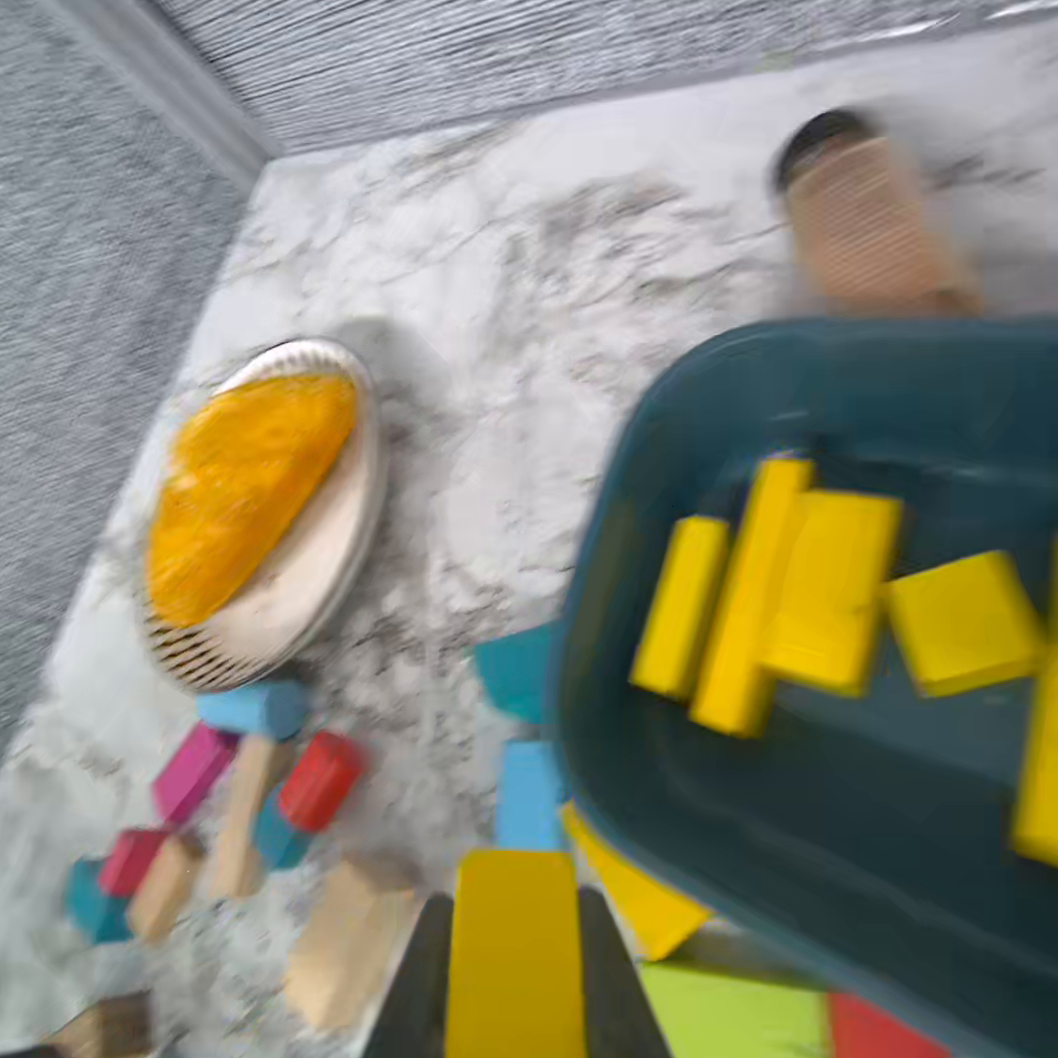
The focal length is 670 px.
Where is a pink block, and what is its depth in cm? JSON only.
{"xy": [205, 753], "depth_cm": 39.0}
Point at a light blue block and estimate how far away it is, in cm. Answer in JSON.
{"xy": [265, 707], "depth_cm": 35.5}
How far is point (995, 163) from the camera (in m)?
0.260
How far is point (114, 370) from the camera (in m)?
0.578
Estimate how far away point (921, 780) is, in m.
0.213
